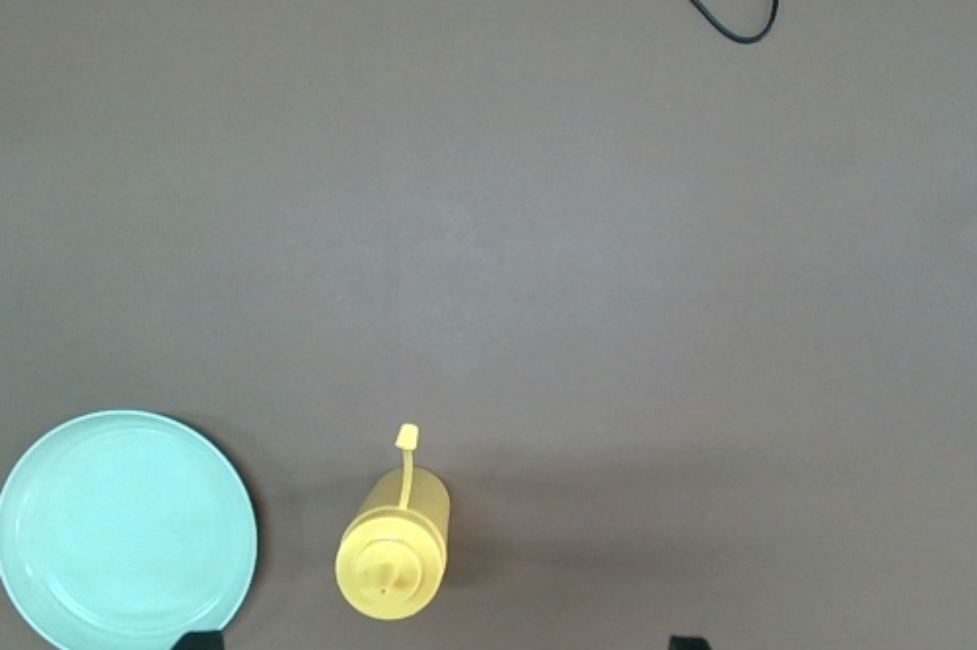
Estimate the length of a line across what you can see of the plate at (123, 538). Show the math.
True size ≈ 19.5 cm
Edges: (8, 594), (238, 479)
Size in the image = √((238 − 8)² + (594 − 479)²) = 257 px
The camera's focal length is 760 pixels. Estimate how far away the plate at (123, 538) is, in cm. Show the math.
Distance from the camera = focal length × true size / size in the image = 760 × 19.5 / 257 = 57.7 cm
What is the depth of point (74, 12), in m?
0.571
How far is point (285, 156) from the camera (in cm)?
57.9
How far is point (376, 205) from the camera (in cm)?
58.3
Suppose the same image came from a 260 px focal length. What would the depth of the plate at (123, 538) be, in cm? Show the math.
Distance from the camera = focal length × true size / size in the image = 260 × 19.5 / 257 = 19.7 cm
